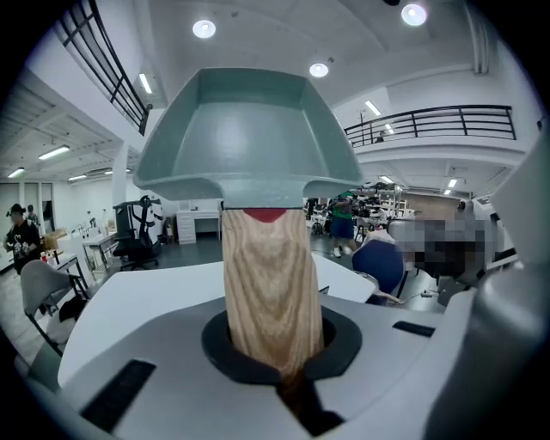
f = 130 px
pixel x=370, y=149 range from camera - 2.56 m
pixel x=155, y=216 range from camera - 2.29 m
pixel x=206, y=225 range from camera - 3.54 m
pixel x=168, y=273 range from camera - 0.51 m
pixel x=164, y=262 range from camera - 1.84 m
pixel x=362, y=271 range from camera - 0.93 m
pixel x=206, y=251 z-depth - 2.54 m
